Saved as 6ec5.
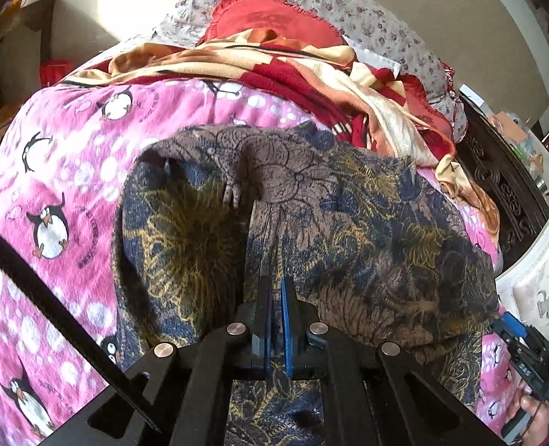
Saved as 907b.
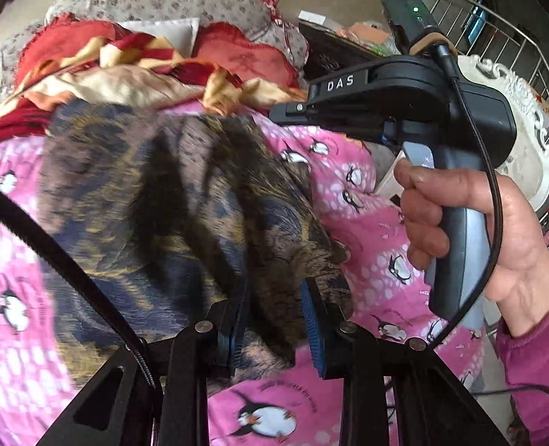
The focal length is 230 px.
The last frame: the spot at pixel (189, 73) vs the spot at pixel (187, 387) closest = The spot at pixel (187, 387).
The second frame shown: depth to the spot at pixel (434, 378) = 45 millimetres.
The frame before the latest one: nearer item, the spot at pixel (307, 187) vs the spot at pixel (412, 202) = The spot at pixel (307, 187).
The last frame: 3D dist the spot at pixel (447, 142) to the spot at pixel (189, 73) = 310 millimetres.
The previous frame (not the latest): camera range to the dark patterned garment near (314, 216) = 186 millimetres.
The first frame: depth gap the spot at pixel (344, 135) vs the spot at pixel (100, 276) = 133 millimetres.
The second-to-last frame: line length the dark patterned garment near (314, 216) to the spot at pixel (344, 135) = 131 millimetres.
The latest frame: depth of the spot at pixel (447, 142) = 93 millimetres.
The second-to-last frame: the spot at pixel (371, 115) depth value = 250 millimetres.
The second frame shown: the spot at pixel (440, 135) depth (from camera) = 91 millimetres.
